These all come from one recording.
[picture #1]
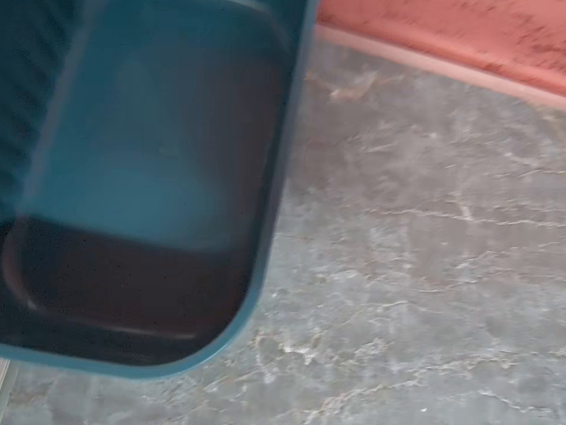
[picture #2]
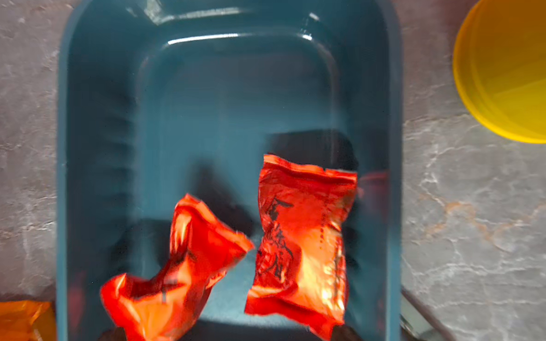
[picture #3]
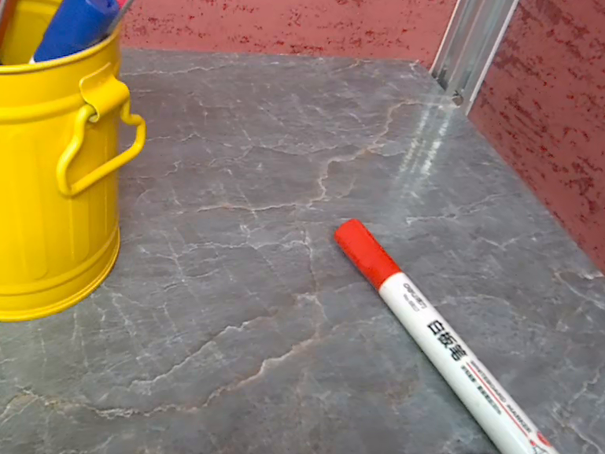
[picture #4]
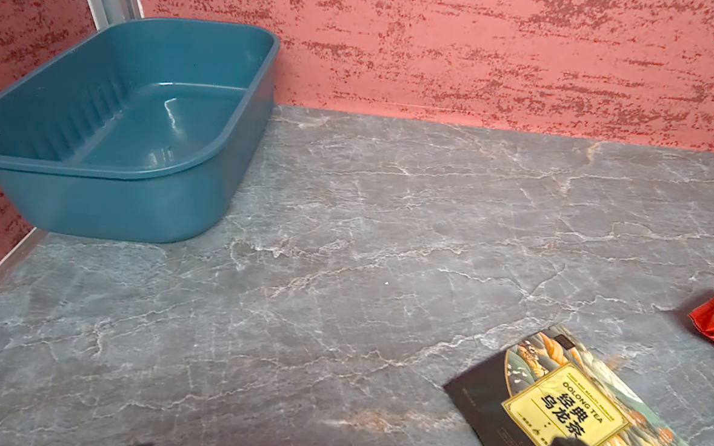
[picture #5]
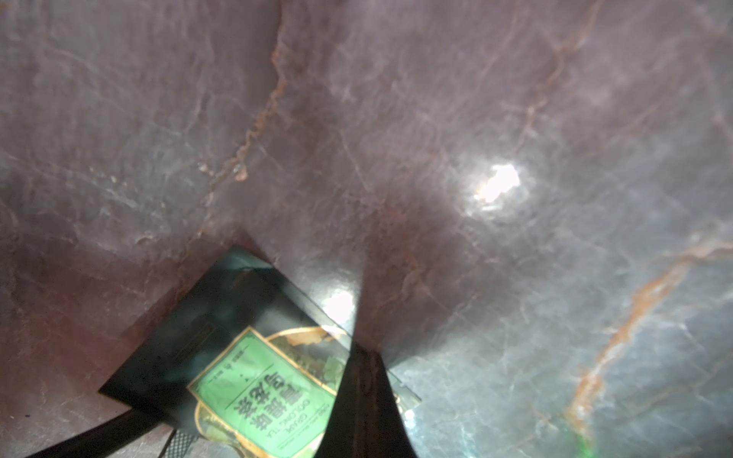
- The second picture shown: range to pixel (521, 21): 15.4 cm.
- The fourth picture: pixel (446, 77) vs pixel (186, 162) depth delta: 19.1 cm.
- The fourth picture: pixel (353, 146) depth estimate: 38.2 cm.
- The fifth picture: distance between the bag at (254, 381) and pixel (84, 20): 10.8 cm.
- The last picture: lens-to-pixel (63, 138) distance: 7.3 cm.
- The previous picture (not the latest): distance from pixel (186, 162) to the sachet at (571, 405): 24.0 cm.
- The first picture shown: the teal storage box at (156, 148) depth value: 26.6 cm.
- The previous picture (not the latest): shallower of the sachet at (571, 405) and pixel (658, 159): The sachet at (571, 405).
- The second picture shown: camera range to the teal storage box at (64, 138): 14.4 cm.
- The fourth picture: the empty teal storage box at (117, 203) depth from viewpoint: 24.4 cm.
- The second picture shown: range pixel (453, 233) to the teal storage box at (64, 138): 23.0 cm.
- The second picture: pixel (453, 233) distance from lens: 21.1 cm.
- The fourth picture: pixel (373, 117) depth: 42.5 cm.
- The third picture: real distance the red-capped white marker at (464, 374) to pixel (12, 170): 19.6 cm.
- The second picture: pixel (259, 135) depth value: 20.6 cm.
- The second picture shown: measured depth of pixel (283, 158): 20.6 cm.
